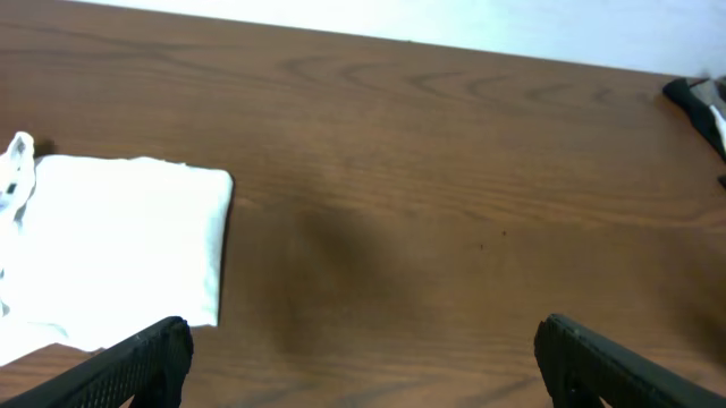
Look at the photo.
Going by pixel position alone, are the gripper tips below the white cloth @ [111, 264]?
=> yes
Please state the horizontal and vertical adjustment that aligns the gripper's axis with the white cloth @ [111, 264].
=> left 22.7 cm; down 11.9 cm
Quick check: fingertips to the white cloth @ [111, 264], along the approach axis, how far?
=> 19.7 cm
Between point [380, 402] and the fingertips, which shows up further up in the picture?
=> the fingertips
